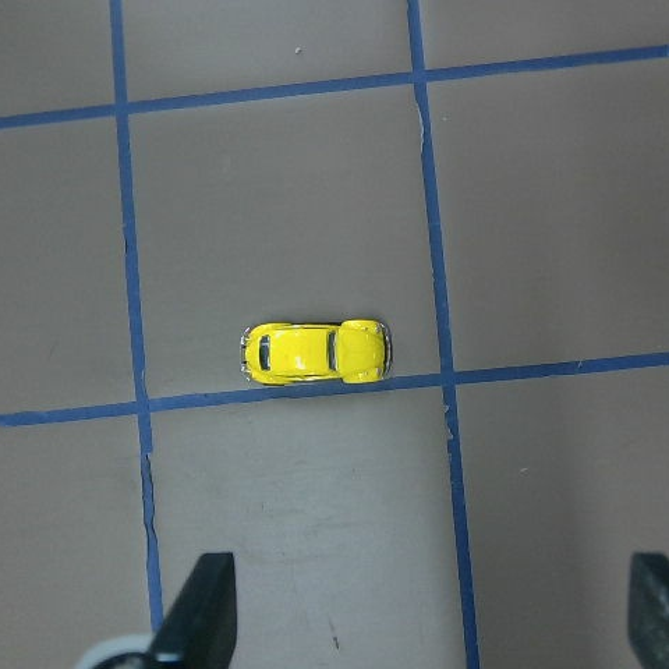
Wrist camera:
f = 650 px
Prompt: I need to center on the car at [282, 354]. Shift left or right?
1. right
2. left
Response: 2. left

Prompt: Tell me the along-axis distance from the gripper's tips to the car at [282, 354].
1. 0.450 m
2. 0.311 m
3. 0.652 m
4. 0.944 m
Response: 2. 0.311 m

